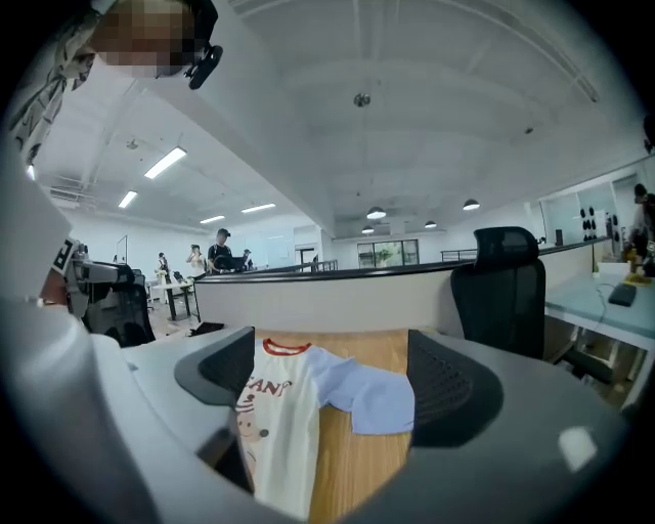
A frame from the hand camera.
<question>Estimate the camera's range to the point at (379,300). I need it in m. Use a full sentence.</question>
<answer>The camera sees the point at (379,300) at a depth of 0.612 metres.</answer>
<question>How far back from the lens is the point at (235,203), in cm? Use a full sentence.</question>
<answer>The point at (235,203) is at a depth of 484.1 centimetres.</answer>
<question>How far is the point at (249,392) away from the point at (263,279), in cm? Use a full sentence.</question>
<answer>The vector from the point at (249,392) to the point at (263,279) has a length of 48.3 centimetres.</answer>
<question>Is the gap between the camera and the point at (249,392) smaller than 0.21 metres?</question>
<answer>no</answer>
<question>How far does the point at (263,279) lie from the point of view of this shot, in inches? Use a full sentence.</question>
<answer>The estimated depth of the point at (263,279) from the camera is 27.5 inches.</answer>
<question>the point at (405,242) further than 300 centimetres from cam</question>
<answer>yes</answer>
